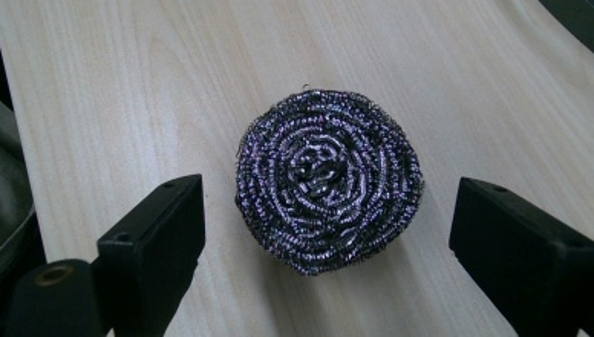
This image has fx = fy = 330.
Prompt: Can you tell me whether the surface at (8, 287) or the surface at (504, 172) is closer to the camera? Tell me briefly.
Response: The surface at (504, 172), I think.

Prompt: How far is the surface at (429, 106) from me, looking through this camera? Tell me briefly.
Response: Close to 140 mm.

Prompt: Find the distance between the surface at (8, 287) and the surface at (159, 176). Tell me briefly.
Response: That's roughly 174 mm.

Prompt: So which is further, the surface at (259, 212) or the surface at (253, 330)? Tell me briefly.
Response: The surface at (253, 330).

